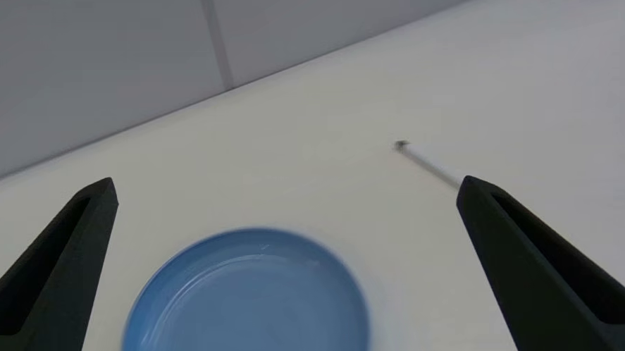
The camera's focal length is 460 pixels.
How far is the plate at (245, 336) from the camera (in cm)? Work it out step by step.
Real size ≈ 19.7 cm
Edges: (122, 339), (369, 339)
Apparent size = 369 − 122 = 247 px
Depth = focal length × real size ÷ apparent size = 460 × 19.7 ÷ 247 = 36.7 cm
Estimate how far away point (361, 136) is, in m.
0.52
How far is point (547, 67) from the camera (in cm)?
53.5
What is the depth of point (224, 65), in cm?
60.3
